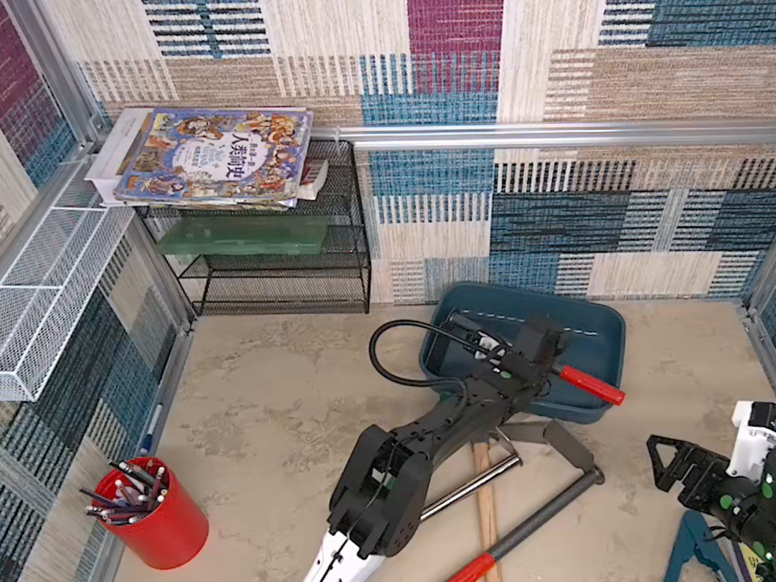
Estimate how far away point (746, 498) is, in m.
0.65
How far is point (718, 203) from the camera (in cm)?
110.1
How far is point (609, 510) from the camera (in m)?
0.95
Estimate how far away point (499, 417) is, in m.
0.79
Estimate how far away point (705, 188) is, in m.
1.07
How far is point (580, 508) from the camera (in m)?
0.95
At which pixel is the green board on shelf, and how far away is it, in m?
(192, 233), 1.012 m
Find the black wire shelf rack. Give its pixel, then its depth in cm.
(325, 282), 121.6 cm
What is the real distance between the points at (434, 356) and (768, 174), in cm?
67.1
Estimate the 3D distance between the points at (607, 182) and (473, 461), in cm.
54.9
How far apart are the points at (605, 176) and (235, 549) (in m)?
0.87
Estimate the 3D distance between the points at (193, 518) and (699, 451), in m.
0.77
